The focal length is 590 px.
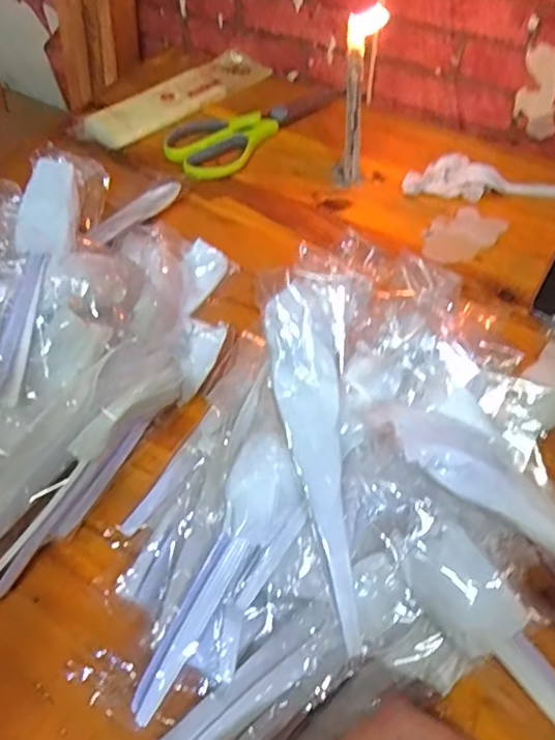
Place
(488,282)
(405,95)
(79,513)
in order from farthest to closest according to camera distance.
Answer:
(405,95)
(488,282)
(79,513)

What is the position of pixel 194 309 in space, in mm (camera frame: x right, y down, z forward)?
(-60, -44, 428)

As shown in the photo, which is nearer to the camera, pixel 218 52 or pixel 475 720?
pixel 475 720

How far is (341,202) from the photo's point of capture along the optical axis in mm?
515

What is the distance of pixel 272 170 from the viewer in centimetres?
53.0

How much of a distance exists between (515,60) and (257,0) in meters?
0.26

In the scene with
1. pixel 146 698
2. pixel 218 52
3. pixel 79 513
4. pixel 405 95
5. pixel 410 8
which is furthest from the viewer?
pixel 218 52

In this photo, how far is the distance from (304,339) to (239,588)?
12.5 cm

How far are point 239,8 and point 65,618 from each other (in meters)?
0.59

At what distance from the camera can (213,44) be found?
0.64m

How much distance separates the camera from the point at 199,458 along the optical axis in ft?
1.09

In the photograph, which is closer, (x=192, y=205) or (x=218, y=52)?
(x=192, y=205)

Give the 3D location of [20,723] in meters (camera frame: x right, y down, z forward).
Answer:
(-0.122, 0.168, 0.282)

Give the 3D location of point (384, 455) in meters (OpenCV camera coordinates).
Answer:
(0.056, 0.045, 0.310)

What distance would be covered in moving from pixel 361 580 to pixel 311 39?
53.2 centimetres

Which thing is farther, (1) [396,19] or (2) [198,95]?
(2) [198,95]

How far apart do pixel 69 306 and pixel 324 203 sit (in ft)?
0.81

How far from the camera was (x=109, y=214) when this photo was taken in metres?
0.49

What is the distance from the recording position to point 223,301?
45.3cm

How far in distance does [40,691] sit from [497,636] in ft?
0.72

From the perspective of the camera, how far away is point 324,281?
0.946 feet

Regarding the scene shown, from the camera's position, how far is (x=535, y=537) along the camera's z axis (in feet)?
0.93

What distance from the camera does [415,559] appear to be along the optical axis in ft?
0.92
